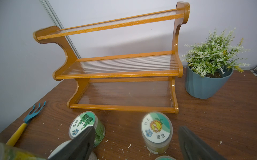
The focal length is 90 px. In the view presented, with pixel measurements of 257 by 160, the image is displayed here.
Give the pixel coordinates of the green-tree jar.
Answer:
[84, 124]

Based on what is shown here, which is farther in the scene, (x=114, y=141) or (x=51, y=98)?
(x=51, y=98)

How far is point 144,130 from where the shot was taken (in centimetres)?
24.7

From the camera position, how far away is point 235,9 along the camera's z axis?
35.6cm

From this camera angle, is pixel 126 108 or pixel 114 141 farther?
pixel 126 108

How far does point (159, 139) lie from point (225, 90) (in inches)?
15.06

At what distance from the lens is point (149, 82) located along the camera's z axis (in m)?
0.484

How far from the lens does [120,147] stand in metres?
0.303

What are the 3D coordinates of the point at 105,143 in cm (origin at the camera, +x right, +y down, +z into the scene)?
(-9.6, 20.8, 31.9)

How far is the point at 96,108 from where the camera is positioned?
40.4 centimetres

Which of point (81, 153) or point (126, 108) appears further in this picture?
point (126, 108)

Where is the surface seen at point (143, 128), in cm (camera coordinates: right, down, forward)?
(3.0, 12.6, 25.2)

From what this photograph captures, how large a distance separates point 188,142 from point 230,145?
12.63 inches

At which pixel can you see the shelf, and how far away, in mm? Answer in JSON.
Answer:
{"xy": [118, 75], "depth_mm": 310}

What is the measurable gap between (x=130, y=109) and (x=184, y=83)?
29.5 centimetres

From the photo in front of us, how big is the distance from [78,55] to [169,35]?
0.731m

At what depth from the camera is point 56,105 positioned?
0.492m

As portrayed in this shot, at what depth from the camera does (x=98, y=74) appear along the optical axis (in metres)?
0.335

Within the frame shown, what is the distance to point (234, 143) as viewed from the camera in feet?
0.851

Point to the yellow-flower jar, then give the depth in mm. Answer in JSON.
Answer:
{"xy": [157, 130], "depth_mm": 241}
